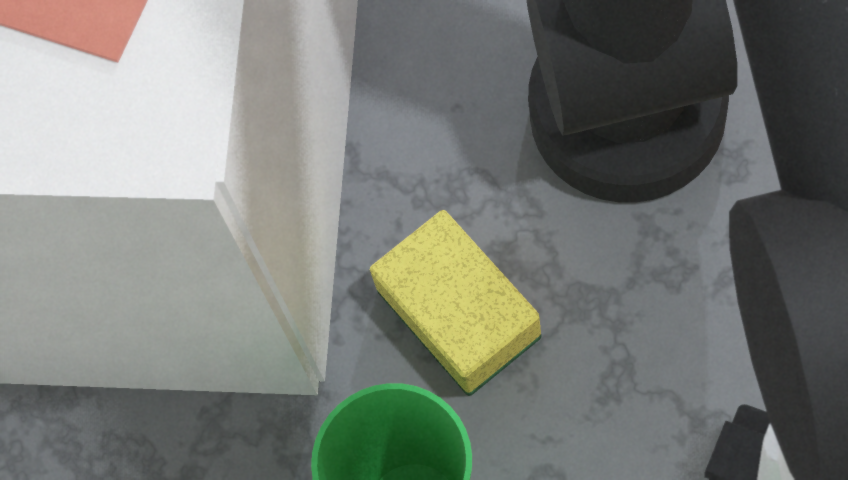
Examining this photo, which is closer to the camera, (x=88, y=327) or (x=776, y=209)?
(x=776, y=209)

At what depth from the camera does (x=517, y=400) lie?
1059 mm

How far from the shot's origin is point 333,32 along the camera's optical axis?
1.07 meters

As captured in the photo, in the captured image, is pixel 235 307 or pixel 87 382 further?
pixel 87 382

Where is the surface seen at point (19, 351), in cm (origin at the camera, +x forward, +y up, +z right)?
(102.7, -6.1, -22.2)

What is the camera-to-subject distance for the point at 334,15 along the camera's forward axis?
1.07m

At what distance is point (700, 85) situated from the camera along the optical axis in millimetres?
995

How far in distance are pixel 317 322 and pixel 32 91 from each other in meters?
0.28

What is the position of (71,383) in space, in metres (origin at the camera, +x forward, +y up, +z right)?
(1.082, -0.083, -0.204)

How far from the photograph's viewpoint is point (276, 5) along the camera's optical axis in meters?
0.90

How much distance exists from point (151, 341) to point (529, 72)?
0.29 meters

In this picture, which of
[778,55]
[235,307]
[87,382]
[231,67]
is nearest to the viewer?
[778,55]

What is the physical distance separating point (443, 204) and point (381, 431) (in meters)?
0.17

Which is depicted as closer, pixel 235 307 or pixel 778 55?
pixel 778 55

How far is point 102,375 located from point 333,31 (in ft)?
0.77

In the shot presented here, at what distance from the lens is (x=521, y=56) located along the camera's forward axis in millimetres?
1135

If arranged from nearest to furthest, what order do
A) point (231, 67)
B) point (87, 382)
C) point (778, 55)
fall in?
point (778, 55), point (231, 67), point (87, 382)

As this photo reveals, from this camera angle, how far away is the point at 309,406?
107.0 centimetres

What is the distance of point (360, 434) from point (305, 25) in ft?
0.71

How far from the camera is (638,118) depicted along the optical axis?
104.0cm

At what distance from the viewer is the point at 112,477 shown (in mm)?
1066

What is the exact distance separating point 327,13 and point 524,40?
147 mm

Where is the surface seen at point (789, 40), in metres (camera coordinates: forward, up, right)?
(0.512, 0.054, 0.100)
